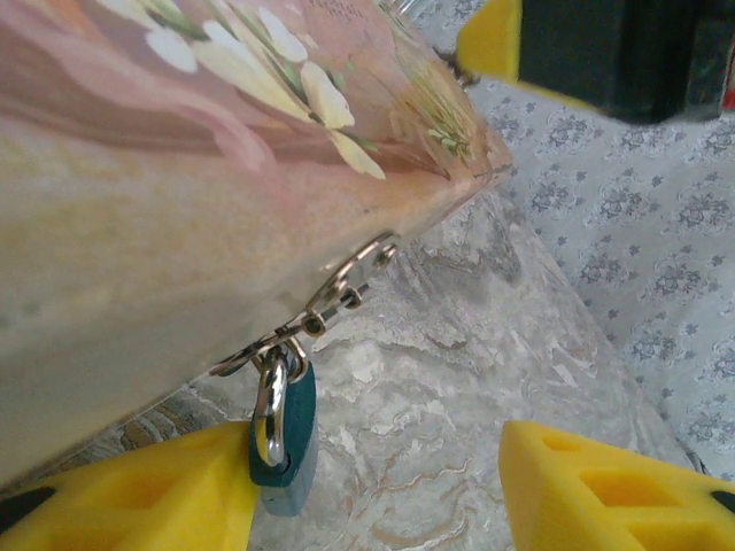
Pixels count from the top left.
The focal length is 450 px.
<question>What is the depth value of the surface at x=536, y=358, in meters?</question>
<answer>About 0.323 meters from the camera.</answer>
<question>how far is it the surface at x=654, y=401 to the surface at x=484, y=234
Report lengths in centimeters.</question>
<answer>About 37.4 centimeters, straight-line.</answer>
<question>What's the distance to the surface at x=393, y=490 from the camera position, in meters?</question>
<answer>The surface at x=393, y=490 sits about 0.152 meters away.</answer>
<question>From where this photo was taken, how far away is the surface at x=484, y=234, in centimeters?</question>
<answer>Somewhere near 39.6 centimeters.</answer>
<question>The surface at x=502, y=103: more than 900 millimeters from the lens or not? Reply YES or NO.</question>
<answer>NO</answer>
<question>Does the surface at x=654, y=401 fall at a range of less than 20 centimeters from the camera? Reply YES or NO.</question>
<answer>NO</answer>
